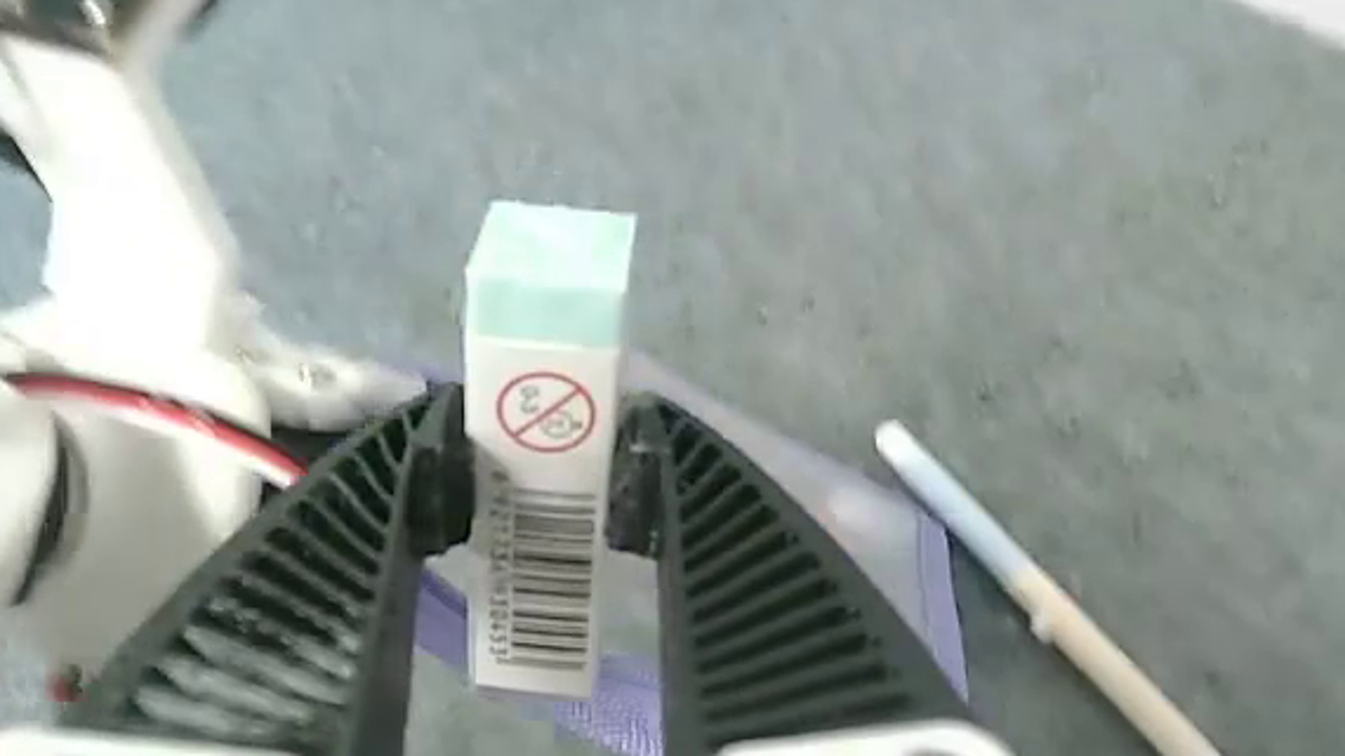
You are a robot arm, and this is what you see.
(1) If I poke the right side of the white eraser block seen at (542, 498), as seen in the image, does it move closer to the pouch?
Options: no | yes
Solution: no
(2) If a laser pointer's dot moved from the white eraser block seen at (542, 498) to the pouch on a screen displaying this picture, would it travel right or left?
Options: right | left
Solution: right
